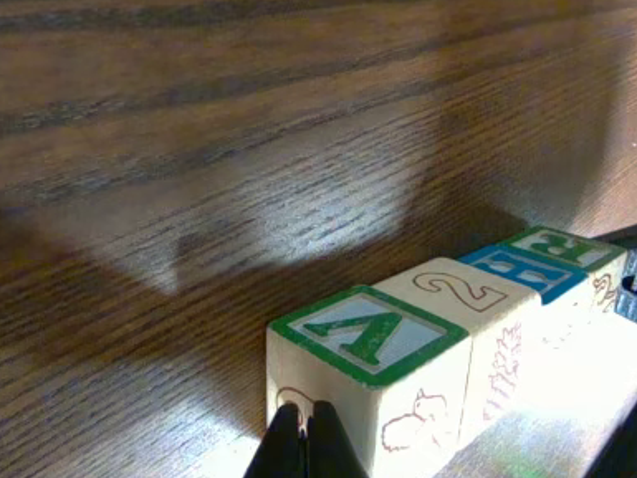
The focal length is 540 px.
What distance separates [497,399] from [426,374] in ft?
0.118

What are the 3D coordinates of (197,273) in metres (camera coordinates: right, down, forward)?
(-0.021, 0.006, 0.093)

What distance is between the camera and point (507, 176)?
6.44 inches

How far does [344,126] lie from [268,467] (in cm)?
6.6

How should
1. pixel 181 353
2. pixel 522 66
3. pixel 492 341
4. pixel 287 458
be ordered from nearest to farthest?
pixel 287 458 → pixel 181 353 → pixel 492 341 → pixel 522 66

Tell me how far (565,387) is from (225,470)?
21.8 centimetres

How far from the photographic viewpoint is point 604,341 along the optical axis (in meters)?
0.302

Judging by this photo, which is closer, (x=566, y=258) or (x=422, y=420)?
(x=422, y=420)

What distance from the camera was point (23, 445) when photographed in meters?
0.078

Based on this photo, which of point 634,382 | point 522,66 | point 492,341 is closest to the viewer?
point 492,341

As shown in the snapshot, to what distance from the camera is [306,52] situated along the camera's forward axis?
97 mm

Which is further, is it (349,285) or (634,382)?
(634,382)

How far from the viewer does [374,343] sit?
0.337ft

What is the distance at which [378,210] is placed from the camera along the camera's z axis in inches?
4.85

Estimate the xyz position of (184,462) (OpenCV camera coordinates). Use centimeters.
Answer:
(-2.6, 4.3, 10.2)

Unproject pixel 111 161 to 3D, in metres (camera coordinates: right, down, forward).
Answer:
(-0.030, -0.011, 0.077)

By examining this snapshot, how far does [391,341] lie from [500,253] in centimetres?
6.7

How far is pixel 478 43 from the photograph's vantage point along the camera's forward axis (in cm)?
13.5

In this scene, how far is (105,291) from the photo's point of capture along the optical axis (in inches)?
3.21

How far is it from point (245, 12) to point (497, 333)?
0.267ft

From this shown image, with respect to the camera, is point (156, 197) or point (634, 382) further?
point (634, 382)

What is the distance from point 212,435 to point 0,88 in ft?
0.237

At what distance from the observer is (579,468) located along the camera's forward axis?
1.139 feet
